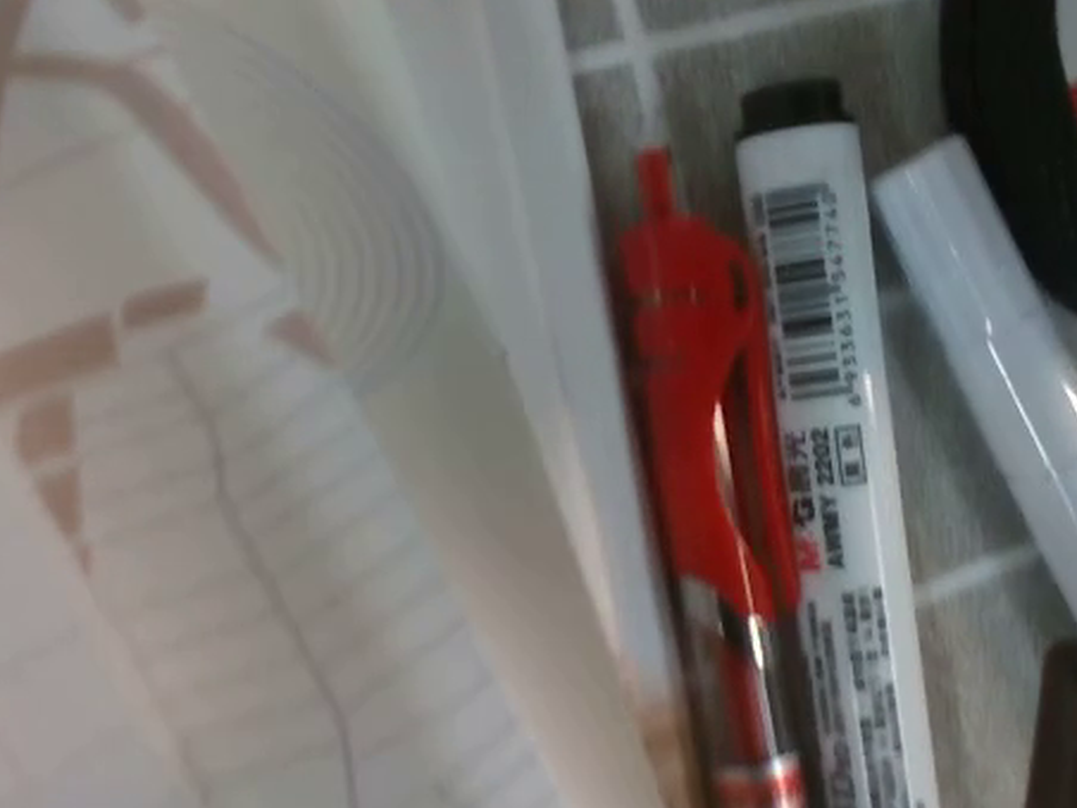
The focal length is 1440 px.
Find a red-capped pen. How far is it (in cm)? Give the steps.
Location: (692, 282)
Edge pixels: (675, 585), (793, 570)
Apparent span = √((793 − 675)² + (585 − 570)²) = 119 px
Real span ≈ 1.5 cm
Distance from the camera = focal length × real span / apparent span = 1440 × 1.5 / 119 = 18.2 cm
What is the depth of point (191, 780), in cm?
11.6
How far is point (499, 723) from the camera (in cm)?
13.9
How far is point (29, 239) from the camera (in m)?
0.124
